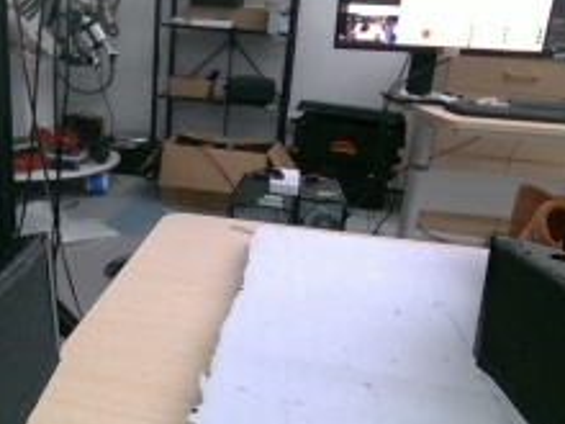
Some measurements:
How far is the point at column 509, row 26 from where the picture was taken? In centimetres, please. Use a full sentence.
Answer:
The estimated depth of the point at column 509, row 26 from the camera is 178.5 cm.
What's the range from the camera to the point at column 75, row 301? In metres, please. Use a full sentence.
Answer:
The camera sees the point at column 75, row 301 at a depth of 1.748 m.
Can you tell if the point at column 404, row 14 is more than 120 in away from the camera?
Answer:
No
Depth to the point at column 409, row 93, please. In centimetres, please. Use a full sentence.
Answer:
In camera coordinates, the point at column 409, row 93 has a depth of 188.5 cm.
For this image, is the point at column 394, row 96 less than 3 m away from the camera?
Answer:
Yes
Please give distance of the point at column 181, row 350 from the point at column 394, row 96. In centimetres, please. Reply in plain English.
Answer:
Straight-line distance, the point at column 181, row 350 to the point at column 394, row 96: 163.4 cm.
